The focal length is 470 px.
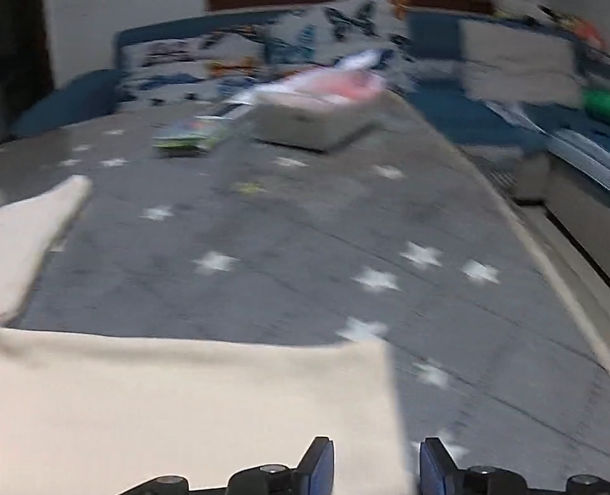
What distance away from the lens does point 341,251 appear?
293mm

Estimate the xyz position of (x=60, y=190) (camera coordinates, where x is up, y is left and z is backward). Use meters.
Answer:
(0.060, 0.223, -0.386)

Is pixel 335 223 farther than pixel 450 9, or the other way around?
pixel 450 9

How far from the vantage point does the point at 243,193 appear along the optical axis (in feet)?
1.21

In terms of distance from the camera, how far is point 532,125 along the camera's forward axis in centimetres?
162.1

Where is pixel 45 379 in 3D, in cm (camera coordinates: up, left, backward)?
(-5.8, 13.2, -20.3)

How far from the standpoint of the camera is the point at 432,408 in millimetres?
186

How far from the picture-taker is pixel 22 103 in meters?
3.32

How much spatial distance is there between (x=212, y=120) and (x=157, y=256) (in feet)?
0.83

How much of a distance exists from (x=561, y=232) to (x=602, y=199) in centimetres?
28.3

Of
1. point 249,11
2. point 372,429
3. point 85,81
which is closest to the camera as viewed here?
point 372,429

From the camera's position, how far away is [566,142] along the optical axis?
145.8 cm

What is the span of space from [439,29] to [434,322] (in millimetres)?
2122

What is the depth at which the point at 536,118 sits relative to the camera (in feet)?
5.56

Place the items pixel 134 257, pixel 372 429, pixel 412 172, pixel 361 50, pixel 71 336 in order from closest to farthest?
pixel 372 429
pixel 71 336
pixel 134 257
pixel 412 172
pixel 361 50

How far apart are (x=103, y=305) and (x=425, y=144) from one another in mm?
332

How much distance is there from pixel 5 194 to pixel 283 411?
43.7 cm

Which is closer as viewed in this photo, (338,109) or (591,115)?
(338,109)

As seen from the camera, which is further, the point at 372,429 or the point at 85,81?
the point at 85,81

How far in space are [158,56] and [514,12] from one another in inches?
66.47

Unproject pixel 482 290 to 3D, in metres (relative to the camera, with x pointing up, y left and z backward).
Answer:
(-0.023, -0.101, -0.253)

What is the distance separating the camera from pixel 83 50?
1.98 m

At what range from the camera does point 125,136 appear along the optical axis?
54.0cm
